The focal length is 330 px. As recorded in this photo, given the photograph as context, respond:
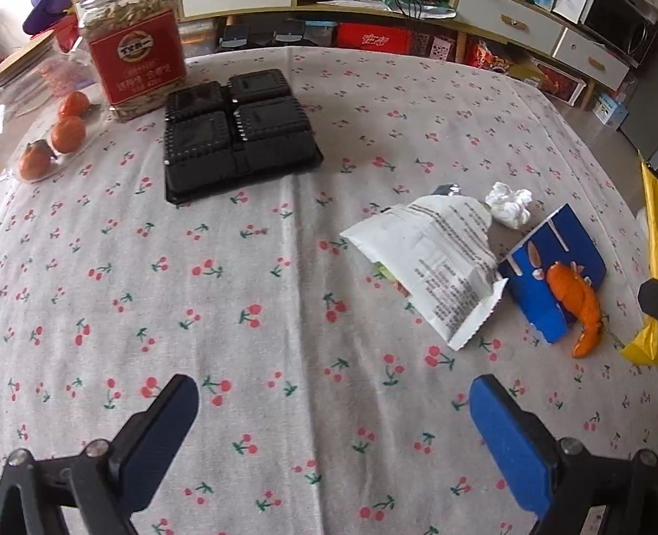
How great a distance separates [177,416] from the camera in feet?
0.28

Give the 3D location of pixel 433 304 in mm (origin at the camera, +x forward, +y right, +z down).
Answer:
(174, 58, 20)

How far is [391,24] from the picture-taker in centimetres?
93.3

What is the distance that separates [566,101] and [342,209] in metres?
1.61

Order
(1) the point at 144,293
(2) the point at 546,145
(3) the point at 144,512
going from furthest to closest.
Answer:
1. (2) the point at 546,145
2. (1) the point at 144,293
3. (3) the point at 144,512

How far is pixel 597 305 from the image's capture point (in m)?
0.16

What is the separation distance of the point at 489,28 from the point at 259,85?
3.794ft

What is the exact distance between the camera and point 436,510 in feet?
0.41

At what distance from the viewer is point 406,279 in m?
0.18

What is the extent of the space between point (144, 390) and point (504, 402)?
0.539 ft

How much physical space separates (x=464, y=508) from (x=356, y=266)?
0.15 m

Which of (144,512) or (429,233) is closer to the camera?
(144,512)

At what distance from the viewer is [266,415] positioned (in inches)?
5.66

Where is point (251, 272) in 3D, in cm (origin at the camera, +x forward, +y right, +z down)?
(18.2, -4.4, 0.2)

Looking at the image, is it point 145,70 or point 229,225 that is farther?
point 145,70

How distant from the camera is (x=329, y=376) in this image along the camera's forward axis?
0.16 m

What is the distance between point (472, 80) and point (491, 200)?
236 millimetres

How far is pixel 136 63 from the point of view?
214mm

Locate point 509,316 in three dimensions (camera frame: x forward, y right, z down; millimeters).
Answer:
(184, 116, 30)

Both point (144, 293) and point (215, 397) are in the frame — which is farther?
point (144, 293)

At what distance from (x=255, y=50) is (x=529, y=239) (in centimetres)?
35.6

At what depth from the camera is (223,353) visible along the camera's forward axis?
0.16 m

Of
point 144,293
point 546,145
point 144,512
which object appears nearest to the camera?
point 144,512
